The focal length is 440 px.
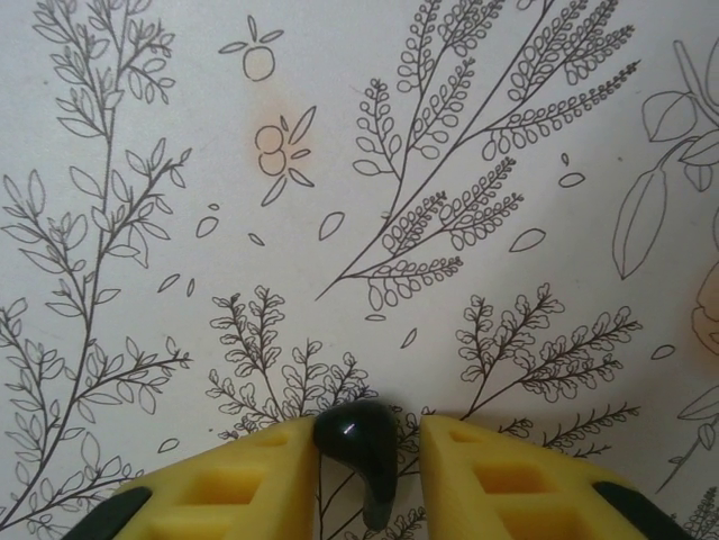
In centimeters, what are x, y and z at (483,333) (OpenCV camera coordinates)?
(2.4, 1.3, 8.7)

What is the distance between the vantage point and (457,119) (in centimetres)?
7.7

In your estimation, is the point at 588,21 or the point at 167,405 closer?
the point at 588,21

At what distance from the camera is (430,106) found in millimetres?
77

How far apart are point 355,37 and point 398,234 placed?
0.114 feet

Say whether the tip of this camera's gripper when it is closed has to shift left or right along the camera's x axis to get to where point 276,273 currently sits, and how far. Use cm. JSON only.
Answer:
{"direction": "left", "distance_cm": 1.8}

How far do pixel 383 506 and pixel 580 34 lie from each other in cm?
9.8

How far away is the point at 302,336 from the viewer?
8.8 cm

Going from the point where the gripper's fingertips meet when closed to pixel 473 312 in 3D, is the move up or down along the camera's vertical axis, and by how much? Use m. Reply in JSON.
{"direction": "up", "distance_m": 0.027}

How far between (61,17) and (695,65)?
10.9cm

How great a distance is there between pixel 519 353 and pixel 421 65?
0.189ft

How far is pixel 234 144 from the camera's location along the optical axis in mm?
79

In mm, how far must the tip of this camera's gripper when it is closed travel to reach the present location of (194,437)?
38

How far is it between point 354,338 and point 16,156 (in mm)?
72

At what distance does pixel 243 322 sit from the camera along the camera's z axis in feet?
0.289

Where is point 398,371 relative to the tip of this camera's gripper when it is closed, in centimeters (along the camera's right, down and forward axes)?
(0.6, -1.5, -0.4)

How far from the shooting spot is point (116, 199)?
8.2 cm

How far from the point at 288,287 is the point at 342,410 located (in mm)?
26

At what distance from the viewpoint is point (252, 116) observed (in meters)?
0.078

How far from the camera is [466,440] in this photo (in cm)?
8.0

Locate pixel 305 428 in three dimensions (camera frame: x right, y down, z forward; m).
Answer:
(-0.011, 0.031, 0.085)

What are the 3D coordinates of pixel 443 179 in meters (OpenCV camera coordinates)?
(0.015, -0.016, 0.080)

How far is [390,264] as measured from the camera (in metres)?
0.084
